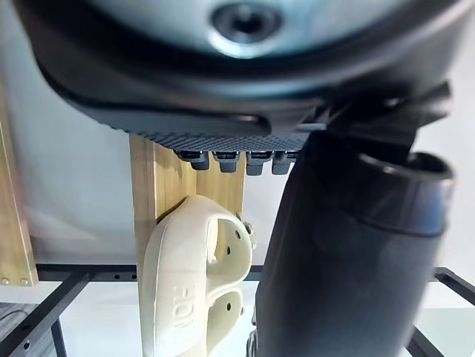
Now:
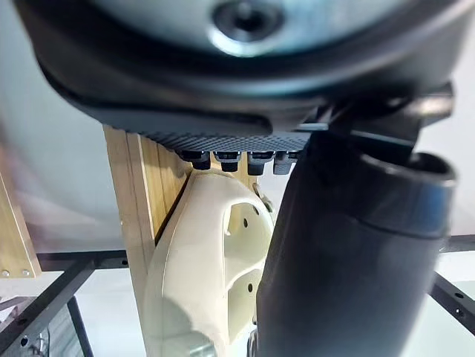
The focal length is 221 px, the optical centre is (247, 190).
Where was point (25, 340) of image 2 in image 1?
[27, 344]
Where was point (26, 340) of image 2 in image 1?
[28, 344]
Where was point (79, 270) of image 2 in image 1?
[75, 281]
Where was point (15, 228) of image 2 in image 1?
[20, 241]
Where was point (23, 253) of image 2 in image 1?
[24, 263]
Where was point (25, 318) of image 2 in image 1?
[28, 324]
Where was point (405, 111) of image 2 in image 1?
moved
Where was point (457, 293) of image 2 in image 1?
hidden
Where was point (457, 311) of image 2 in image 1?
hidden
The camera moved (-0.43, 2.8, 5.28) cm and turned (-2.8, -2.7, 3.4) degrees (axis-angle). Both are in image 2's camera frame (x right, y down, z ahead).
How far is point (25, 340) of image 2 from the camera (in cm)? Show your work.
Same point in image 1: (27, 344)
Lens distortion: too large to triangulate
Depth by eye: about 23.9 cm
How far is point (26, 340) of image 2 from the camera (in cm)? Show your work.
Same point in image 1: (28, 344)
Lens distortion: too large to triangulate
Depth by eye: about 23.9 cm
